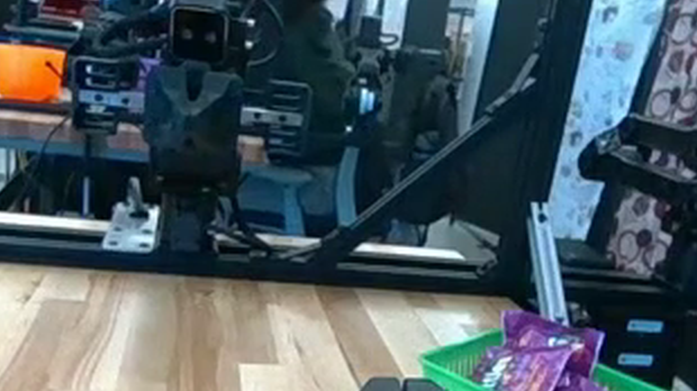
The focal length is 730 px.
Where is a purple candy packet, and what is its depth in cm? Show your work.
Location: (529, 331)
Edge pixels: (505, 332), (597, 355)
Size in pixels = √((597 - 505)² + (355 - 332)²) = 95 px
True size ≈ 6.6 cm
Depth = focal length × true size / size in pixels = 730 × 6.6 / 95 = 50.7 cm
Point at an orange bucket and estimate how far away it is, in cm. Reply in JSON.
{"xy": [30, 66], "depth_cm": 186.7}
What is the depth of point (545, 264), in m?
0.77
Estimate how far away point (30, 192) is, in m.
2.04
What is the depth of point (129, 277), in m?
0.72
